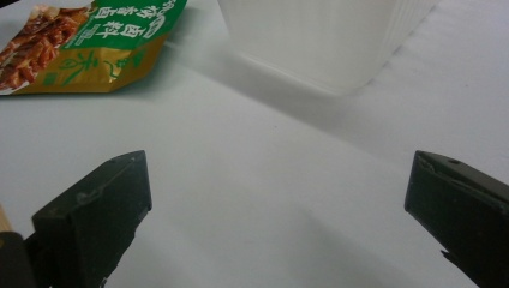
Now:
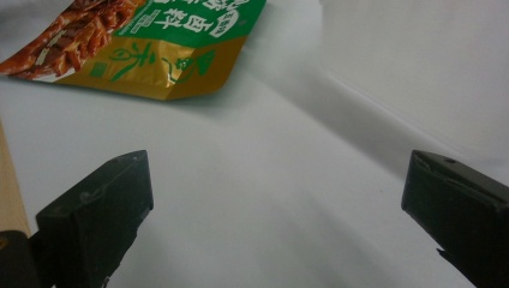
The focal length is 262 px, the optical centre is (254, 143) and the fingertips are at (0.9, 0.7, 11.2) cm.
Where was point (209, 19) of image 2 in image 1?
[143, 25]
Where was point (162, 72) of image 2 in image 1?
[105, 72]
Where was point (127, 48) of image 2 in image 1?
[74, 58]
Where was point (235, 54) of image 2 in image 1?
[159, 48]
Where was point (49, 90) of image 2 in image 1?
[7, 102]
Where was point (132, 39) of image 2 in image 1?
[77, 49]
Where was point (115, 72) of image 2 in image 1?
[65, 78]
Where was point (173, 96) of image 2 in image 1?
[114, 88]
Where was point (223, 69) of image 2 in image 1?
[151, 59]
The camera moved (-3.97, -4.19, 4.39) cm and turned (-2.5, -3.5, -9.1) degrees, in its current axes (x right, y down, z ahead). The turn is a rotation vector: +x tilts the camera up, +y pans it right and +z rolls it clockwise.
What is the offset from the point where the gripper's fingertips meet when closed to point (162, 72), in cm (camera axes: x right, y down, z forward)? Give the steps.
In image 1: (105, 72)
Lens distortion: small
Corrected for the turn = (105, 72) rotated by (2.5, 3.5, 9.1) degrees = (137, 41)
Parallax in y = 41 − 72 = -31 px
Pixels from centre = 41 − 143 = -102 px
Depth = (focal length × move down − pixels from centre × move ahead) ÷ parallax = (262 × (-4.19) − (-102) × 4.39) ÷ (-31) = (-1097.78 − (-447.78)) ÷ (-31) = -650 ÷ (-31) = 21.0 cm
Right of the camera = (x − centre x) × depth ÷ focal length = (162 − 254) × 21.0 ÷ 262 = -7.4 cm
Down from the camera = (y − centre y) × depth ÷ focal length = (72 − 143) × 21.0 ÷ 262 = -5.7 cm
Offset = (right, down, depth) − fingertips = (-7.4, -5.7, 21.0) − (0.9, 0.7, 11.2) = (-8.3, -6.4, 9.8) cm
Would closing now pinch that exact spot? no
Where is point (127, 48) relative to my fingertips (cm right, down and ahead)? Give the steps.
In image 1: (74, 58)
Lens distortion: small
Corrected for the turn = (74, 58) rotated by (2.5, 3.5, 9.1) degrees = (110, 23)
Parallax in y = 23 − 48 = -25 px
Pixels from centre = 23 − 143 = -120 px
Depth = (focal length × move down − pixels from centre × move ahead) ÷ parallax = (262 × (-4.19) − (-120) × 4.39) ÷ (-25) = (-1097.78 − (-526.8)) ÷ (-25) = -570.98 ÷ (-25) = 22.8 cm
Right of the camera = (x − centre x) × depth ÷ focal length = (127 − 254) × 22.8 ÷ 262 = -11.1 cm
Down from the camera = (y − centre y) × depth ÷ focal length = (48 − 143) × 22.8 ÷ 262 = -8.3 cm
Offset = (right, down, depth) − fingertips = (-11.1, -8.3, 22.8) − (0.9, 0.7, 11.2) = (-12.0, -9.0, 11.6) cm
Would closing now pinch that exact spot? no
